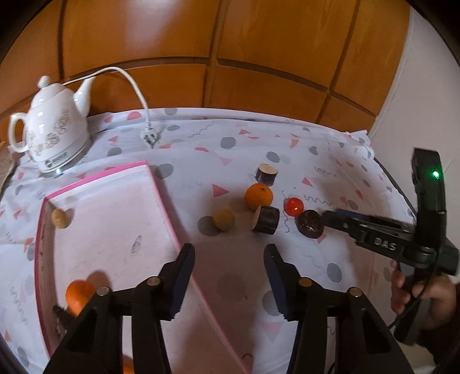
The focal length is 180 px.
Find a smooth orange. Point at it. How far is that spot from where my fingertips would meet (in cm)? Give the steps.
Where the fingertips would meet: pixel (228, 246), depth ≈ 13.1 cm
Smooth orange: pixel (259, 194), depth ≈ 23.2 cm
Ahead = object depth - fingertip depth = 23.2 - 13.1 = 10.1 cm
Right of the fingertips ≈ 4.1 cm
Down from the fingertips ≈ -4.3 cm
Distance = sqrt(ahead^2 + right^2 + down^2) = sqrt(10.1^2 + 4.1^2 + (-4.3)^2) = 11.7 cm
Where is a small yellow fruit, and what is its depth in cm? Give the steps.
Pixel: (224, 217)
Edges: (215, 226), (233, 212)
Span in pixels = sqrt((233 - 215)^2 + (226 - 212)^2) = 23 px
Physical span ≈ 2.7 cm
Depth = focal length * physical span / span in pixels = 180 * 2.7 / 23 = 21.1 cm
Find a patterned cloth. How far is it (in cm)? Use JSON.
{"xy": [205, 160], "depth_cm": 29.7}
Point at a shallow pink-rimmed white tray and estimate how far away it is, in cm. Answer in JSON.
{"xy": [118, 239], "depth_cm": 17.7}
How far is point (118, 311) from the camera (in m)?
0.061
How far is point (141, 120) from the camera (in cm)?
34.7
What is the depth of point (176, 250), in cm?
18.5
